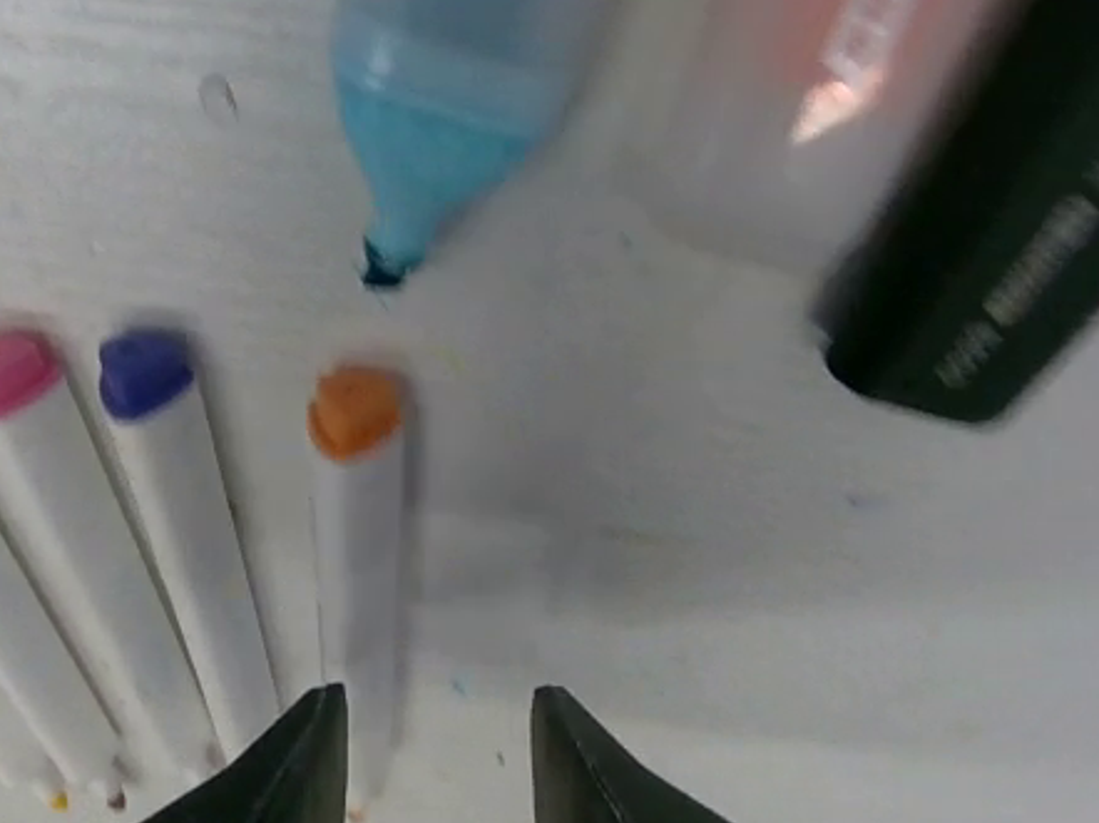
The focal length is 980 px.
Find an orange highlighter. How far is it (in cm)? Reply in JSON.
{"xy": [356, 411], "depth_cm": 12.8}
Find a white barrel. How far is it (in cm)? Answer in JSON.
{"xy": [152, 399], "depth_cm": 12.8}
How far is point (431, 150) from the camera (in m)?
0.097
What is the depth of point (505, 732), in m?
0.187
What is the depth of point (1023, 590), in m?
0.147
